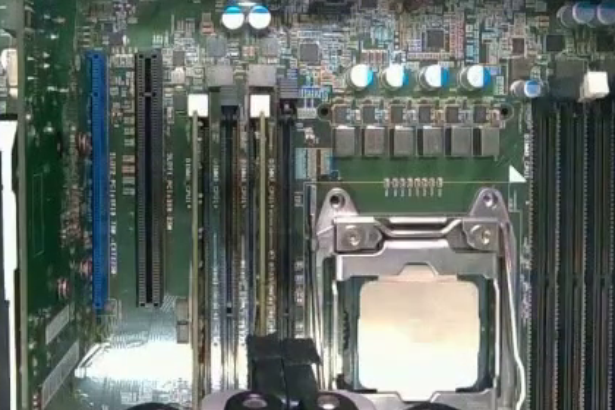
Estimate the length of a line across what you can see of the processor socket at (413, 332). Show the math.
Real span: about 4.4 cm
Edges: (358, 332), (481, 332)
Span in pixels = 481 - 358 = 123 px
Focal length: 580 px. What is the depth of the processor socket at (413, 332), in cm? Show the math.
Depth = focal length * real span / span in pixels = 580 * 4.4 / 123 = 20.7 cm
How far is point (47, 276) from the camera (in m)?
0.156
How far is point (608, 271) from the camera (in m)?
0.209
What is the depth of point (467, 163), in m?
0.213
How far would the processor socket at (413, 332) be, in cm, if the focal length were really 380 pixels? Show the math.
Depth = focal length * real span / span in pixels = 380 * 4.4 / 123 = 13.6 cm
